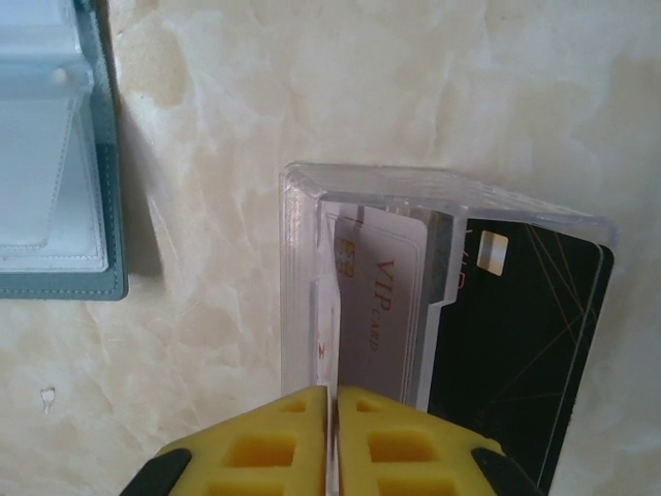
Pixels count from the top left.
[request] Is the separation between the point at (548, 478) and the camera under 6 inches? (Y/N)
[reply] Y
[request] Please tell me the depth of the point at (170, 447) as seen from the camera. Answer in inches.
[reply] about 2.6 inches
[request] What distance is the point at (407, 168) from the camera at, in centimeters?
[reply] about 14.6 centimeters
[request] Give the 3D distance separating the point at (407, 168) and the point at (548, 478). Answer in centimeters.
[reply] about 10.2 centimeters
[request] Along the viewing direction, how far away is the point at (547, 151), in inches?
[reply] about 5.6 inches
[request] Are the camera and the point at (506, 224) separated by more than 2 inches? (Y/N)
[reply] Y
